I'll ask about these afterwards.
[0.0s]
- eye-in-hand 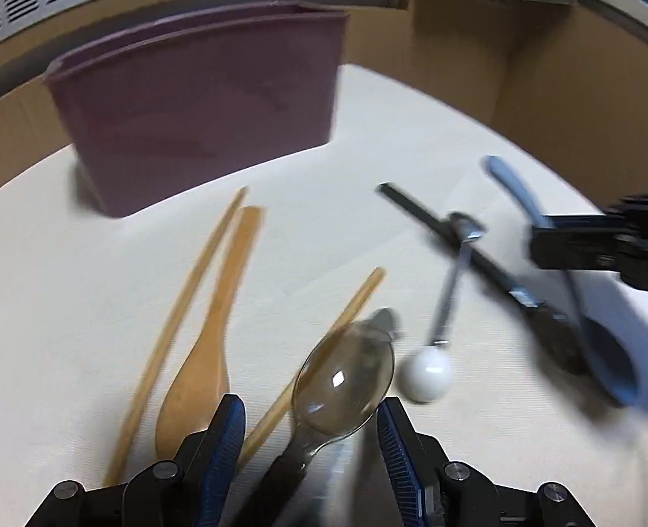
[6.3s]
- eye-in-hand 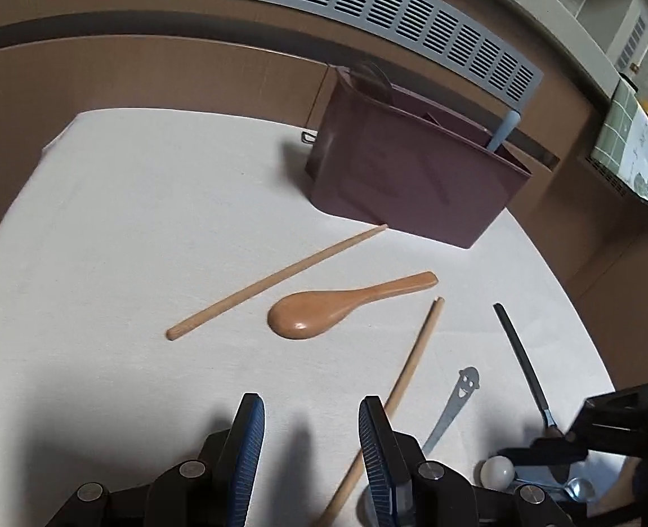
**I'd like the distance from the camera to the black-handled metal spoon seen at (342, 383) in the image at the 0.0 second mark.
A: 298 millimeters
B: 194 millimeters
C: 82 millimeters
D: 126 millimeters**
D

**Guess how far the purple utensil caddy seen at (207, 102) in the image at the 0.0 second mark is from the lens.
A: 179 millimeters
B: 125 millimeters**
A

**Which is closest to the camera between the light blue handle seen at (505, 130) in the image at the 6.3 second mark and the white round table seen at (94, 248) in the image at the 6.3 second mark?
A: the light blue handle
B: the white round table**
B

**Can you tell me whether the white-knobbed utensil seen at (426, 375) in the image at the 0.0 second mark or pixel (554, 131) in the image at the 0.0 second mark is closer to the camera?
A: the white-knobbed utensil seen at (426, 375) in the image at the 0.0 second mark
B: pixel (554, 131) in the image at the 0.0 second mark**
A

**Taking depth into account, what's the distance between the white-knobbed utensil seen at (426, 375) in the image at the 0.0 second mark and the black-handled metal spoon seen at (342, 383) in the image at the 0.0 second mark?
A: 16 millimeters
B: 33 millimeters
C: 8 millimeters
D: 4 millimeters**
B

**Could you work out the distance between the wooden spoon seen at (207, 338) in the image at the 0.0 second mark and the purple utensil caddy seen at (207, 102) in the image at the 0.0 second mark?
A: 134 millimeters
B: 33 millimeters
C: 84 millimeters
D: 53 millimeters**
A

